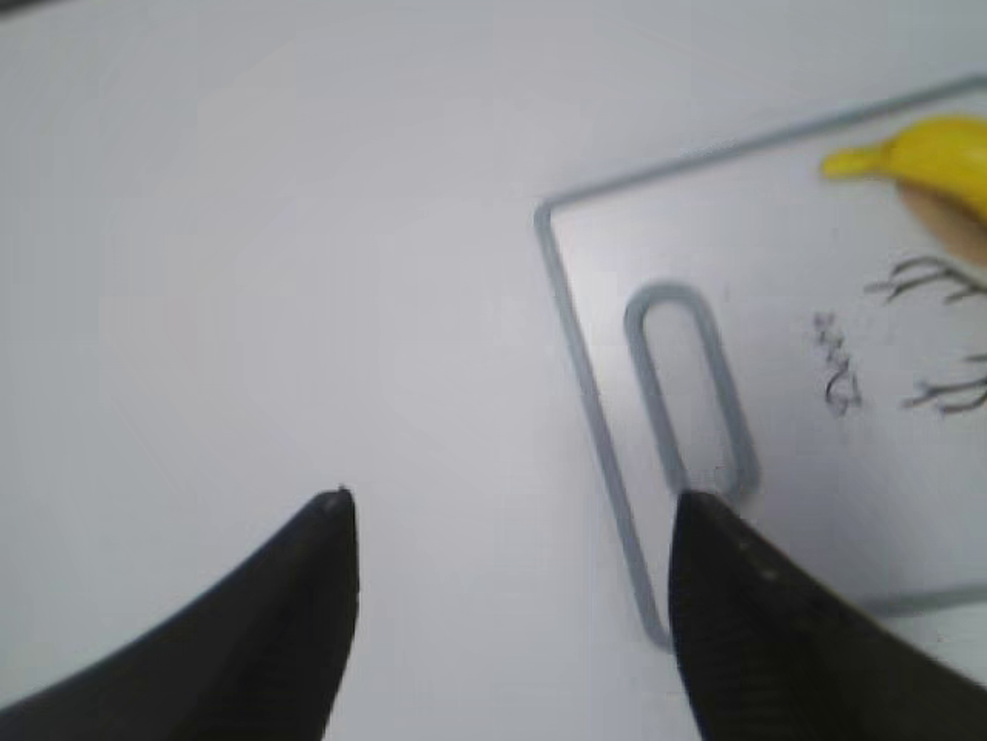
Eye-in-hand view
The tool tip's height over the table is 24.5 centimeters.
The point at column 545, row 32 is 0.0 centimeters above the table.
